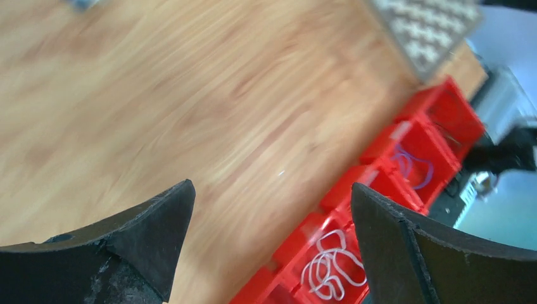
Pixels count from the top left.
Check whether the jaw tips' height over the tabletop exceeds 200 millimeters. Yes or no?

yes

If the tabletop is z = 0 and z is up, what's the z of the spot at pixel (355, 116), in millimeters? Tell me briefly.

Its height is 0 millimeters.

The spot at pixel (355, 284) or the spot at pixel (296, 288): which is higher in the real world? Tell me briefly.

It's the spot at pixel (296, 288).

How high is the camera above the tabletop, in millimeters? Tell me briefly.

The camera is at 435 millimeters.

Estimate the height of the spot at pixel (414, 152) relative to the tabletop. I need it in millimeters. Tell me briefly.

Its height is 23 millimeters.

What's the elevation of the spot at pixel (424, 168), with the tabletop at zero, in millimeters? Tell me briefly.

It's 19 millimeters up.

